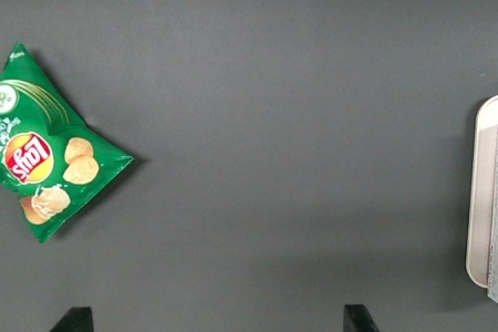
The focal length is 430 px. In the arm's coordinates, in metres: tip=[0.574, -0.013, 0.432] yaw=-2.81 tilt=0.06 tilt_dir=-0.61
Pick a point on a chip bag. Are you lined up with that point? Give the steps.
Chip bag: at (30, 145)
Going straight down, the gripper lands at: (247, 172)
Offset right in the image ≈ -0.247 m
Offset up in the image ≈ 0.044 m
Image right, in the arm's axes = (cos(yaw), sin(yaw)) = (cos(-2.81), sin(-2.81)) = (-0.946, -0.326)
Image up, in the arm's axes = (-sin(yaw), cos(yaw)) = (0.326, -0.946)
Move = offset right * image right + offset up * image up = -0.247 * (-0.946, -0.326) + 0.044 * (0.326, -0.946) = (0.248, 0.039) m
Goal = tip + move = (0.574, -0.013) + (0.248, 0.039) = (0.822, 0.026) m
Distance to move = sqrt(0.248^2 + 0.039^2) = 0.251 m
Lined up (within 0.02 m)? 0.251 >= 0.02, so no
